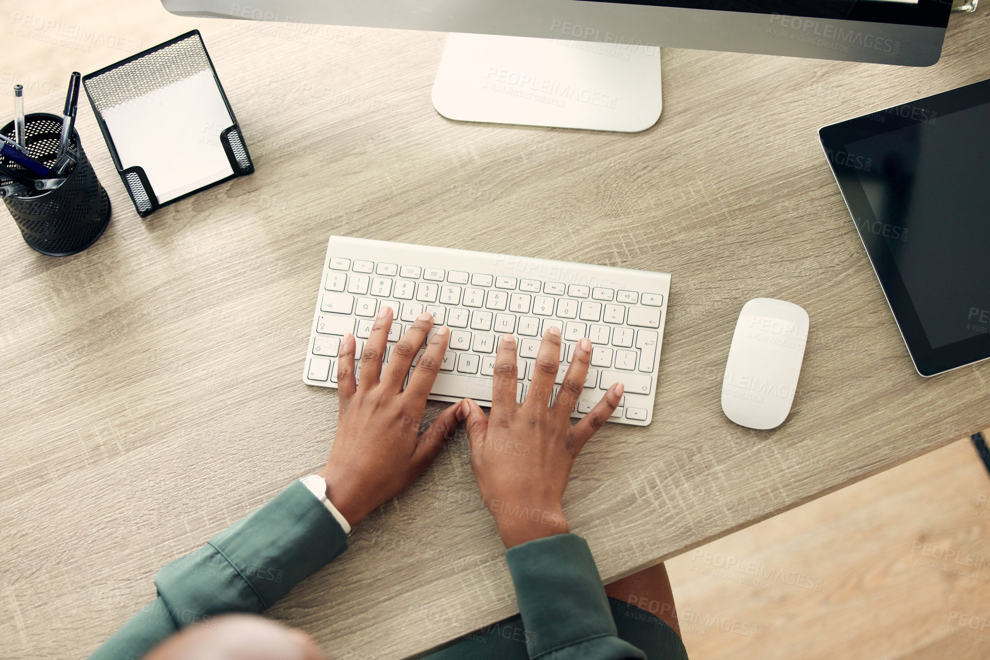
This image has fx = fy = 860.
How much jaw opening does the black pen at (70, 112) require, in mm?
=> Probably around 9 millimeters.
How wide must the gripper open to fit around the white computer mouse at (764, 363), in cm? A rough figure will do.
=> I'd estimate 6 centimeters.
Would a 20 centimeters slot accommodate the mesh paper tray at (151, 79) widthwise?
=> yes
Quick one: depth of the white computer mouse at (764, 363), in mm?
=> Approximately 669 millimeters.
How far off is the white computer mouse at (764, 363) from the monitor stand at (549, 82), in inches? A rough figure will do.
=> About 12 inches, straight-line.
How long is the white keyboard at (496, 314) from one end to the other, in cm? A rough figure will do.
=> About 28 centimeters.
